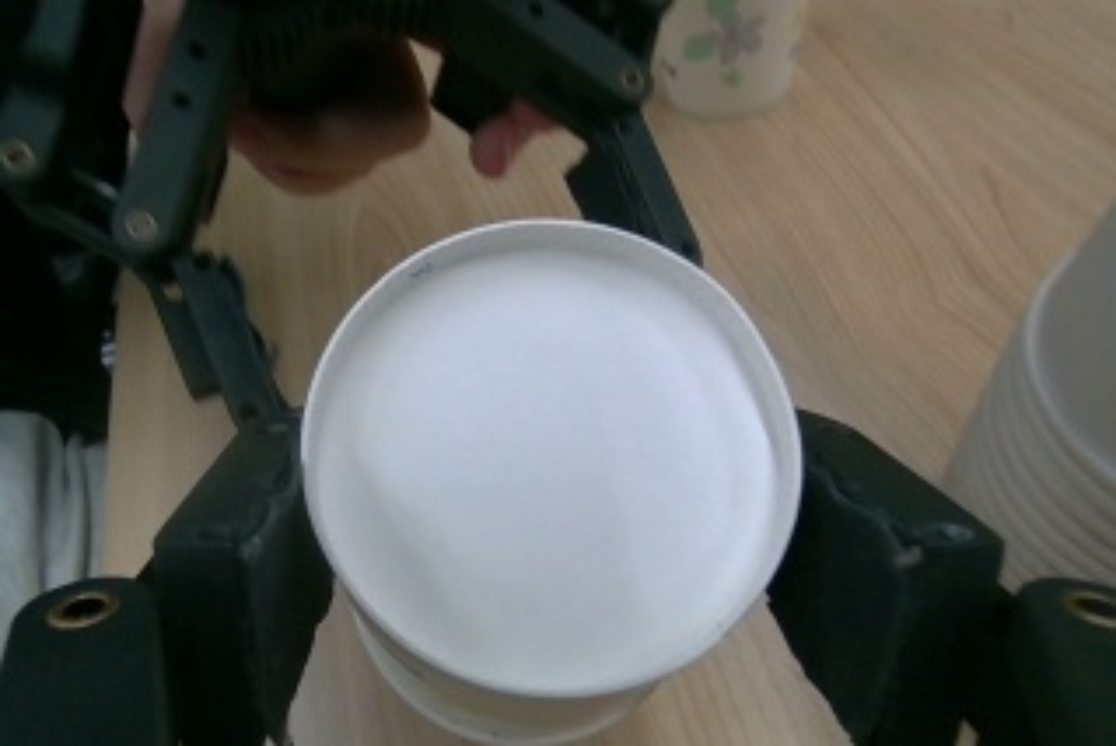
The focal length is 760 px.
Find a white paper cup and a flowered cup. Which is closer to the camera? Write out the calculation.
White paper cup: at (554, 478), depth ≈ 8.3 cm
Flowered cup: at (729, 40), depth ≈ 29.1 cm
Comparison: 8.3 < 29.1
Closer to the camera: white paper cup
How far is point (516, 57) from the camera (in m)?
0.15
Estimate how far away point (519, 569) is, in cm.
7.9
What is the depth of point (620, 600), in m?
0.08
